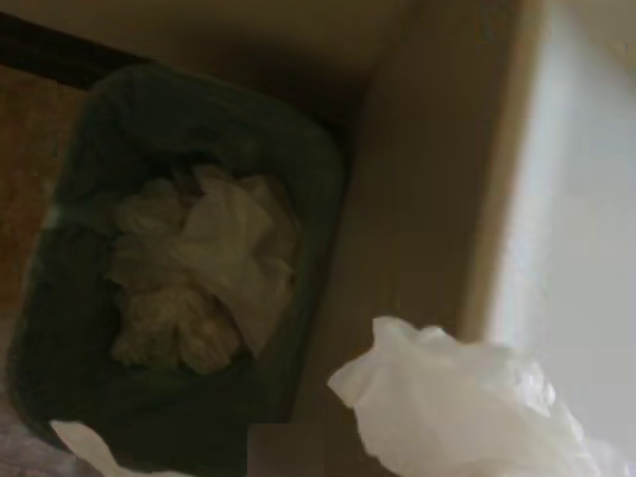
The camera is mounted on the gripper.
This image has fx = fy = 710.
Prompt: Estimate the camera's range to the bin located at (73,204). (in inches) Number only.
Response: 29.3

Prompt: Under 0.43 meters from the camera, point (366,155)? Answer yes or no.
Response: No

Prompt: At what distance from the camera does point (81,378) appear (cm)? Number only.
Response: 83.8

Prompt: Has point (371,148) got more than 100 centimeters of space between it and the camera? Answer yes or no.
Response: No

